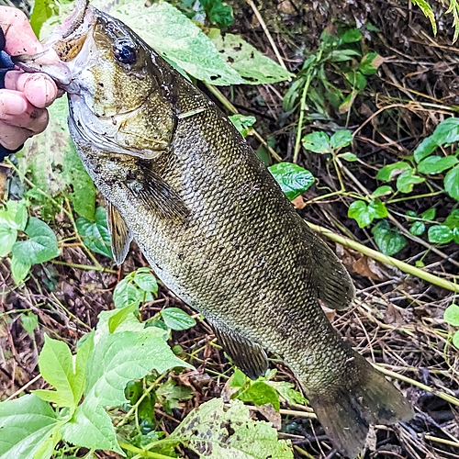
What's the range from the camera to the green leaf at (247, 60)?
Estimated at 63.0 centimeters.
